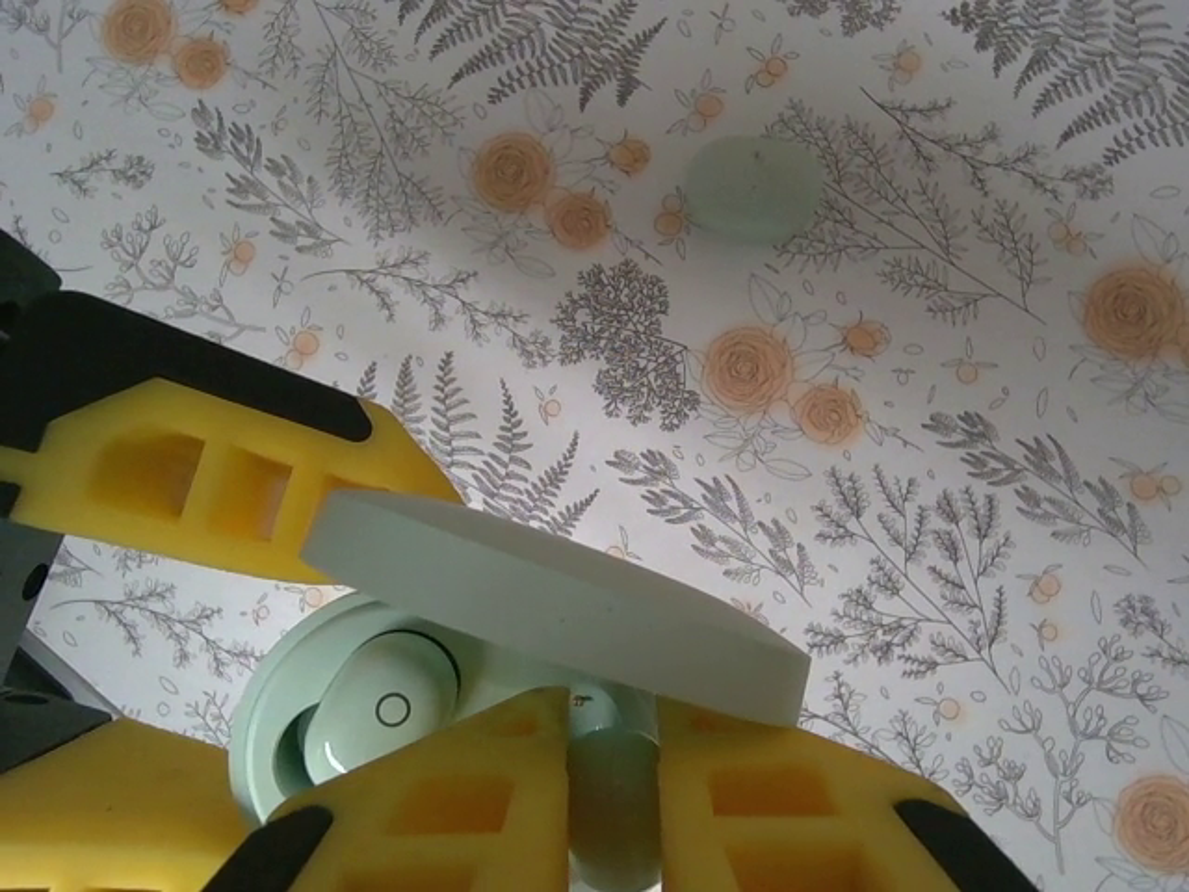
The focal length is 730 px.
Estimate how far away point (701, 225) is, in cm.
33.2
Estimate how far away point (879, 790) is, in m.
0.064
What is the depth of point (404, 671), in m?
0.087
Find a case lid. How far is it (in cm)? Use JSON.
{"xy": [534, 593], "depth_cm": 6.4}
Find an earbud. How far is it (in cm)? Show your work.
Location: (394, 692)
Edge pixels: (305, 734), (453, 660)
Size in pixels = √((453 − 305)² + (734 − 660)²) = 165 px
Real size ≈ 1.9 cm
Distance from the camera = focal length × real size / size in pixels = 730 × 1.9 / 165 = 8.4 cm
